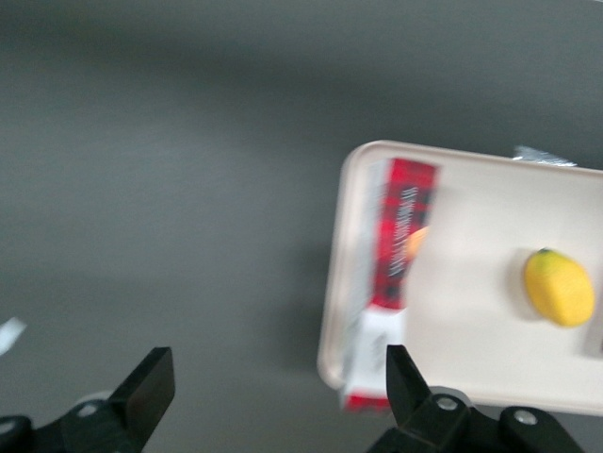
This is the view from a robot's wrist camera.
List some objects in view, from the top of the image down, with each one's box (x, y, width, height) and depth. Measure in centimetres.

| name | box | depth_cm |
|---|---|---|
| white tray | [318, 142, 285, 272] | 40.3 |
| red plaid snack package | [341, 159, 96, 252] | 28.4 |
| yellow mango | [524, 248, 71, 79] | 36.7 |

